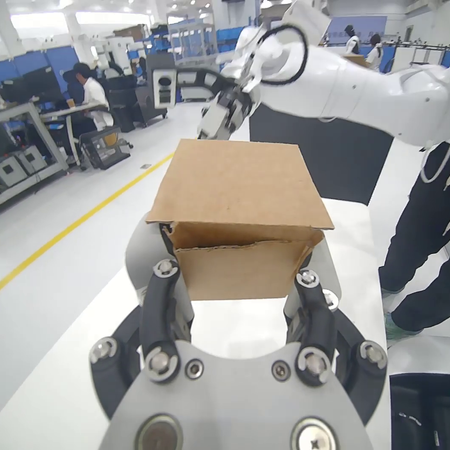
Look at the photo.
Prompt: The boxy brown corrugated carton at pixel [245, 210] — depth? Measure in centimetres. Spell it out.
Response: ten centimetres

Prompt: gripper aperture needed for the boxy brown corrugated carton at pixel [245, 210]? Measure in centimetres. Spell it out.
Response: nine centimetres

